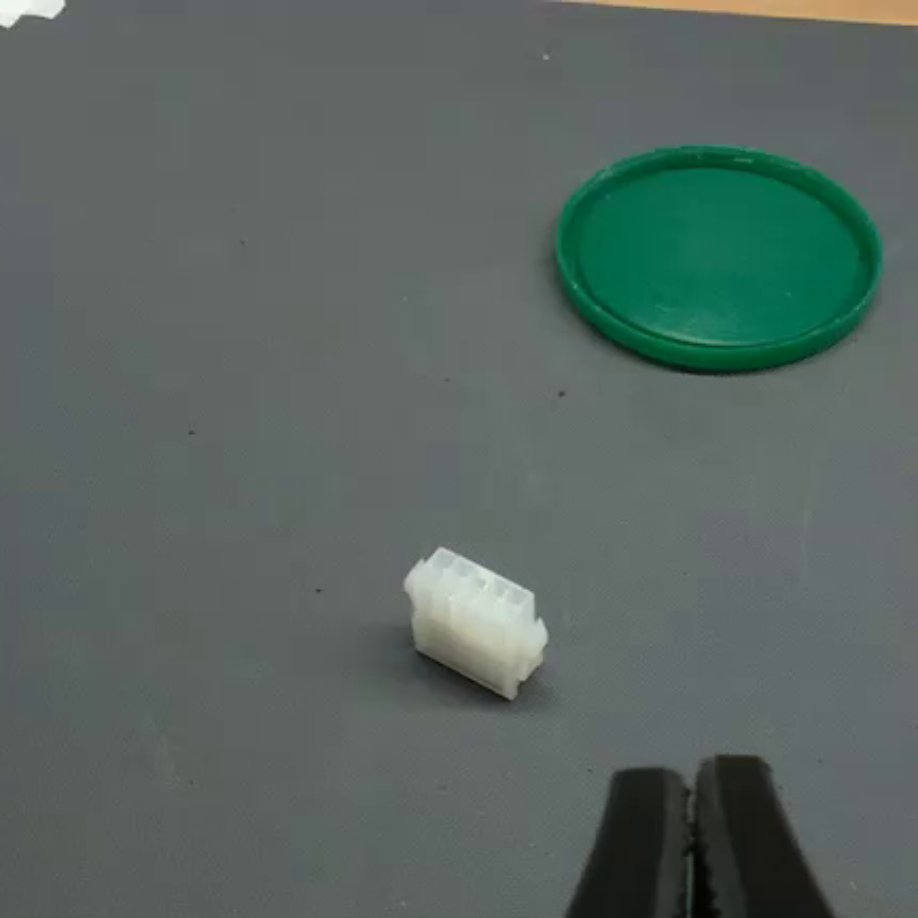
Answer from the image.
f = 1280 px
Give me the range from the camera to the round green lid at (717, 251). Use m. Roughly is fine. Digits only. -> 0.34
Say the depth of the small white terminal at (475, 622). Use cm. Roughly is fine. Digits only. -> 25
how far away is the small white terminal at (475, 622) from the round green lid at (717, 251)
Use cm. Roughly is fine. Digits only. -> 14
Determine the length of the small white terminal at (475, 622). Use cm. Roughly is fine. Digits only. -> 3
